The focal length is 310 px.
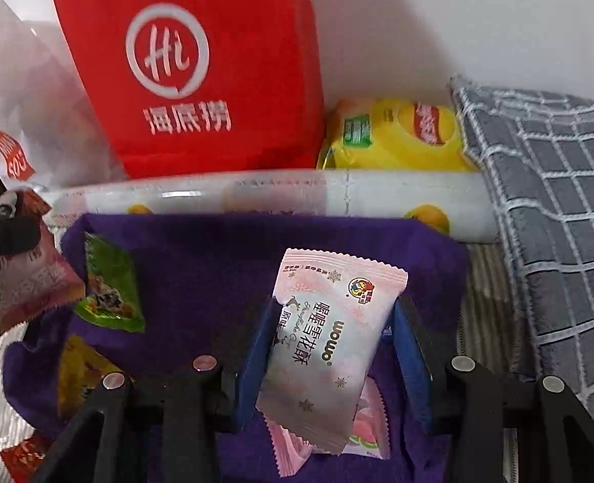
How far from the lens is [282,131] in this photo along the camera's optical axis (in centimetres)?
24.5

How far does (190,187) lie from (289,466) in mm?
217

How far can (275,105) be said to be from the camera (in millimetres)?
227

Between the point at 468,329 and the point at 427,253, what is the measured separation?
6.6cm

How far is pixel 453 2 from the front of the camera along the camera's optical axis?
0.714ft

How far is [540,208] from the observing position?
6.24 inches

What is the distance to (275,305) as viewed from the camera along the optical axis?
116mm

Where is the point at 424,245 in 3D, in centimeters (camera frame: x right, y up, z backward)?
(8.7, -0.3, -20.3)

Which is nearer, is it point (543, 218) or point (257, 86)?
point (543, 218)

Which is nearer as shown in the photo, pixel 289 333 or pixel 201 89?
pixel 289 333

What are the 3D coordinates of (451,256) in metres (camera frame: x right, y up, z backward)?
(0.108, -0.011, -0.203)

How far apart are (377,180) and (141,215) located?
20.6cm

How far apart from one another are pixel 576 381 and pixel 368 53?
1.132 ft

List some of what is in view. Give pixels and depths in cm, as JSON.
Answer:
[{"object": "flat pale-pink rectangular foil packet", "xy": [337, 336], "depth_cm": 10.8}, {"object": "shiny green packet", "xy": [108, 290], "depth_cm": 21.2}]

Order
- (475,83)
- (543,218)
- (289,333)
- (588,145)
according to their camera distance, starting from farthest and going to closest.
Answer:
(475,83) > (588,145) > (543,218) > (289,333)

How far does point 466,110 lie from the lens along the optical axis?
0.643 feet

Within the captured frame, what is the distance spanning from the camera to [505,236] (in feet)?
0.61

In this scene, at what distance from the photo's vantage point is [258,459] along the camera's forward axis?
157 mm
